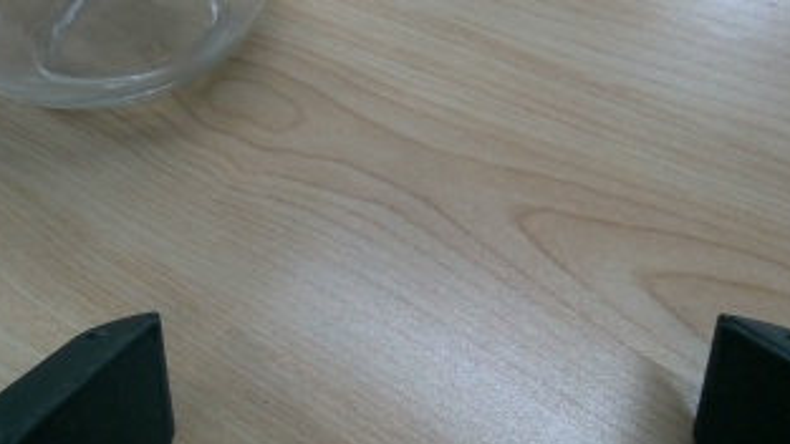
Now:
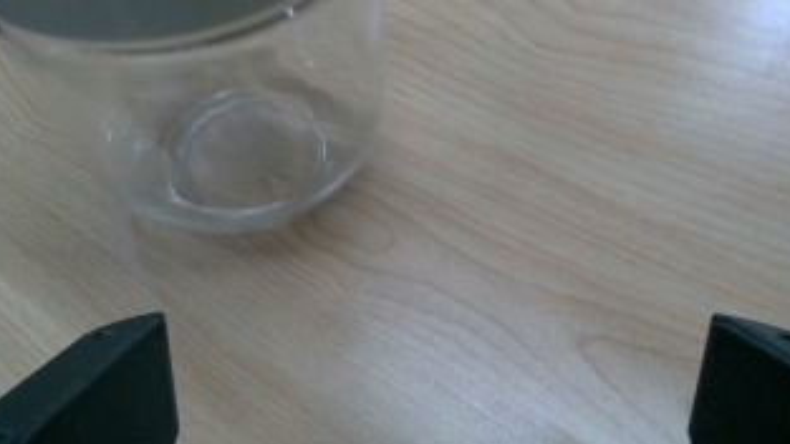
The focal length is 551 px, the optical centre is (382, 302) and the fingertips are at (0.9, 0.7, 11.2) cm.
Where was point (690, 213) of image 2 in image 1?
[643, 73]
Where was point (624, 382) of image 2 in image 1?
[570, 256]
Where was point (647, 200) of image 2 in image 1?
[594, 61]
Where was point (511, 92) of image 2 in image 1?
out of view
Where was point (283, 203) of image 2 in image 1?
[166, 69]
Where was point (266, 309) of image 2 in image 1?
[149, 198]
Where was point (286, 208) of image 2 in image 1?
[168, 74]
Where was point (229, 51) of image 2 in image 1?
out of view
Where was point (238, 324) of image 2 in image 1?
[115, 217]
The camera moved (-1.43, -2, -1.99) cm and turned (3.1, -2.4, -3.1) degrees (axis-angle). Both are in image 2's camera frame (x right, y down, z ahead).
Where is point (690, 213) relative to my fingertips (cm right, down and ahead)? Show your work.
Same point in image 1: (643, 73)
Lens distortion: small
With the camera's turn undone = (643, 73) rotated by (-3.1, 2.4, 3.1) degrees = (678, 118)
Parallax in y = 118 − 213 = -95 px
Pixels from centre = 118 − 302 = -184 px
Depth = (focal length × move down − pixels from centre × move ahead) ÷ parallax = (551 × (-2) − (-184) × (-1.99)) ÷ (-95) = (-1102 − 366.16) ÷ (-95) = -1468.16 ÷ (-95) = 15.5 cm
Right of the camera = (x − centre x) × depth ÷ focal length = (690 − 382) × 15.5 ÷ 551 = 8.7 cm
Down from the camera = (y − centre y) × depth ÷ focal length = (213 − 302) × 15.5 ÷ 551 = -2.5 cm
From the fingertips = (right, down, depth) − fingertips = (8.7, -2.5, 15.5) − (0.9, 0.7, 11.2) = (7.8, -3.2, 4.3) cm
Between the fingers? no
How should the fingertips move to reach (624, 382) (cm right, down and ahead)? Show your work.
Same point in image 1: (570, 256)
Lens distortion: small
With the camera's turn undone = (570, 256) rotated by (-3.1, 2.4, 3.1) degrees = (597, 296)
Parallax in y = 296 − 382 = -86 px
Pixels from centre = 296 − 302 = -6 px
Depth = (focal length × move down − pixels from centre × move ahead) ÷ parallax = (551 × (-2) − (-6) × (-1.99)) ÷ (-86) = (-1102 − 11.94) ÷ (-86) = -1113.94 ÷ (-86) = 13.0 cm
Right of the camera = (x − centre x) × depth ÷ focal length = (624 − 382) × 13.0 ÷ 551 = 5.7 cm
Down from the camera = (y − centre y) × depth ÷ focal length = (382 − 302) × 13.0 ÷ 551 = 1.9 cm
From the fingertips = (right, down, depth) − fingertips = (5.7, 1.9, 13.0) − (0.9, 0.7, 11.2) = (4.8, 1.2, 1.8) cm
Between the fingers? maybe
